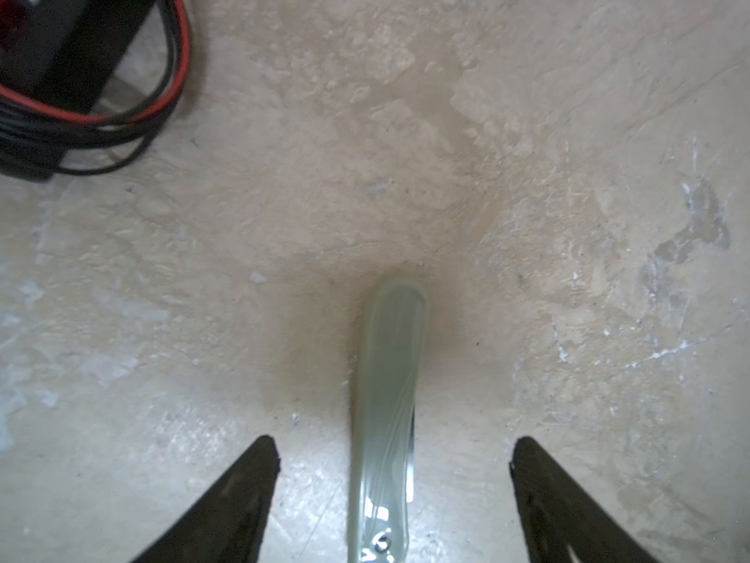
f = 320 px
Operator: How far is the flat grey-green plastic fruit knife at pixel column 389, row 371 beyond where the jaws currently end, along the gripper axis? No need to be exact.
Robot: Around 3 cm
